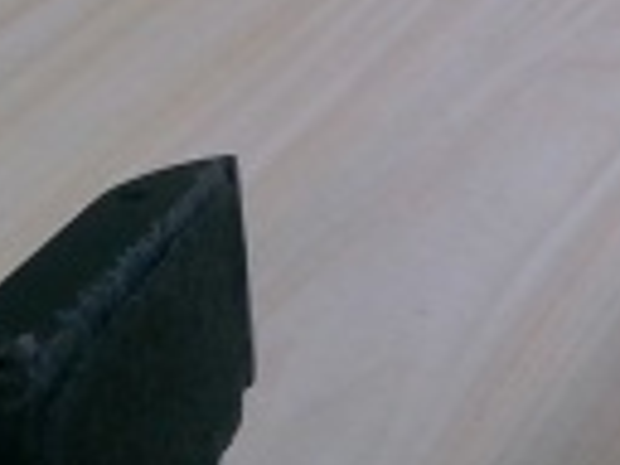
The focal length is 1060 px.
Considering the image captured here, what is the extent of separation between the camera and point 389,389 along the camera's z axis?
0.213 metres

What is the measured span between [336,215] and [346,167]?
1.2cm

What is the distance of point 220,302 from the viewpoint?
9.6cm

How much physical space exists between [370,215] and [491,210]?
0.026 meters

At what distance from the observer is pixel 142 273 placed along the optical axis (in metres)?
0.083

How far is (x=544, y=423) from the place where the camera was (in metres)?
0.204

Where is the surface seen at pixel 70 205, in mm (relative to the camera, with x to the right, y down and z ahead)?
(-50, -6, 247)

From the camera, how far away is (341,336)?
22.1 centimetres

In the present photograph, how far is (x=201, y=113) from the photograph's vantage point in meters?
0.252

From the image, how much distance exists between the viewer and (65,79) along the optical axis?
264 mm

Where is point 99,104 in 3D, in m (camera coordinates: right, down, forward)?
(-0.047, -0.030, 0.258)

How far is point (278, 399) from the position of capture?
21.7 cm

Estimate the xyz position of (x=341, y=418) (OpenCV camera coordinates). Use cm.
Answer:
(0.7, 3.6, 21.3)

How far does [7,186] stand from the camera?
25.3 centimetres

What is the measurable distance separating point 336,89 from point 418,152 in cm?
2.6
